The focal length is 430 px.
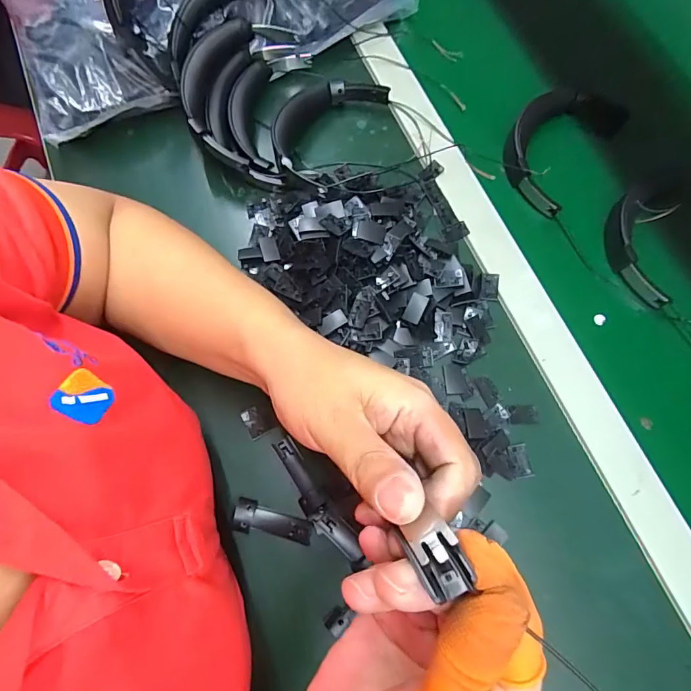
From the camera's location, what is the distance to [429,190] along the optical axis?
41.6 cm

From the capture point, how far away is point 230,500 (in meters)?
0.333

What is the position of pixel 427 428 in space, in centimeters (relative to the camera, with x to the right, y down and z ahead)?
(3.5, 3.5, 18.1)

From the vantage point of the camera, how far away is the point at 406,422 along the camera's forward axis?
188mm

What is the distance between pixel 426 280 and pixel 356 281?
61mm

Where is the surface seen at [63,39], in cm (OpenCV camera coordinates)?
(-25.3, -27.4, 38.5)

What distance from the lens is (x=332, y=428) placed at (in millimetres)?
186

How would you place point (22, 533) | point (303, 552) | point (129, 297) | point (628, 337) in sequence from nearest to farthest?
point (22, 533) → point (129, 297) → point (303, 552) → point (628, 337)

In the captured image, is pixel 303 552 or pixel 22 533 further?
pixel 303 552

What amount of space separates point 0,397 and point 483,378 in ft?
1.054

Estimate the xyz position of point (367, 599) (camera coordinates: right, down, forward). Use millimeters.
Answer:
(7, 86, 145)

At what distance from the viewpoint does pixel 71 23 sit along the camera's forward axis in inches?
15.18

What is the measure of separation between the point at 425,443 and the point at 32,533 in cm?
15.2

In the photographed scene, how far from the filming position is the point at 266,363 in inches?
8.76

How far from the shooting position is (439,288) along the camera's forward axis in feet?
1.238

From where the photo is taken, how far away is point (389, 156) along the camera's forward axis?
1.443 ft

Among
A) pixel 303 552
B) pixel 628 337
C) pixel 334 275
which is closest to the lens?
pixel 303 552

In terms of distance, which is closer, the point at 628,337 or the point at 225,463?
the point at 225,463

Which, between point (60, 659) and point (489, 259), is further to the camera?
point (489, 259)

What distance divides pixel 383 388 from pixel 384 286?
0.189 metres

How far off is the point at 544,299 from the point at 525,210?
11.1 centimetres

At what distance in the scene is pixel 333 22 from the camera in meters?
0.453

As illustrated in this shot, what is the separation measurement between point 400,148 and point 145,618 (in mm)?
434
